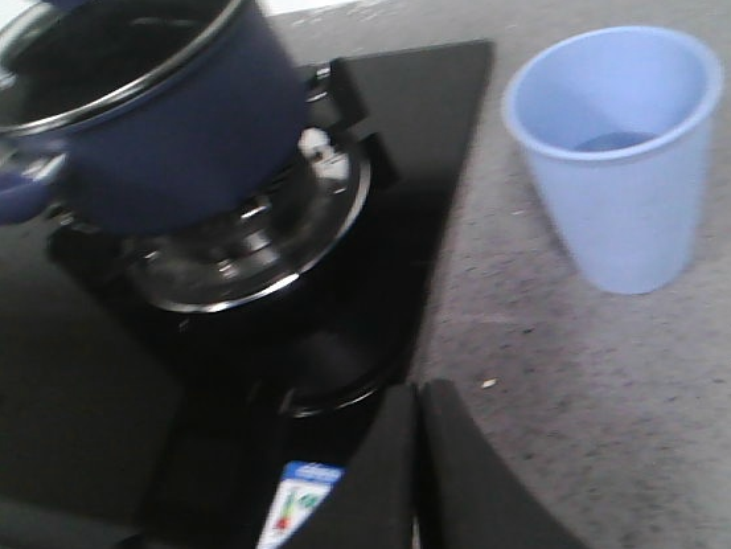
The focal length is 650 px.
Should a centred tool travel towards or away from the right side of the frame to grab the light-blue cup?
Towards.
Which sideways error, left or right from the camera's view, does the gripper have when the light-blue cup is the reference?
Left.
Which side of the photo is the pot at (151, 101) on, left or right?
Left.
